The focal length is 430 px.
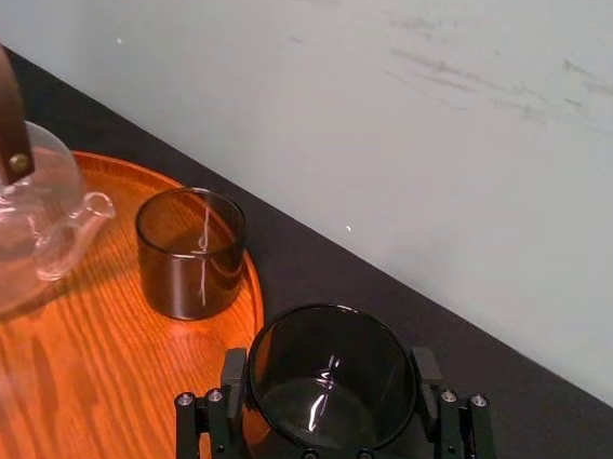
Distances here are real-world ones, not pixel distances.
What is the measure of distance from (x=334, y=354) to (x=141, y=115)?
1.287 ft

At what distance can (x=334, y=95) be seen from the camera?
32.8 cm

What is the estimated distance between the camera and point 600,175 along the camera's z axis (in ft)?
0.805

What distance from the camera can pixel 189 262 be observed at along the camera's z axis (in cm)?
24.9

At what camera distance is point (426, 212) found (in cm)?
32.3

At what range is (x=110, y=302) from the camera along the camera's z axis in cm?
28.1

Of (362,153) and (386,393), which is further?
(362,153)

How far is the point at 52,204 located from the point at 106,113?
0.295 m

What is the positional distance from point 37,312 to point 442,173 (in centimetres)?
28.2

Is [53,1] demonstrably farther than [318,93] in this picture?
Yes

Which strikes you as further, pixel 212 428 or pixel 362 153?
pixel 362 153

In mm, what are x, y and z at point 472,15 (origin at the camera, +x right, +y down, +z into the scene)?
(98, -127, 249)

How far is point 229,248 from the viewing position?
0.257m

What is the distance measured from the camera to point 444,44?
0.872 feet

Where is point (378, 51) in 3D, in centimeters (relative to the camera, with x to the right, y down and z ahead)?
(5.0, -12.3, 29.2)

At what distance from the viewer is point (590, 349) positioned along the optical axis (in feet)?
0.959

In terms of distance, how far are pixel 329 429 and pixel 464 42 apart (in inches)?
9.14
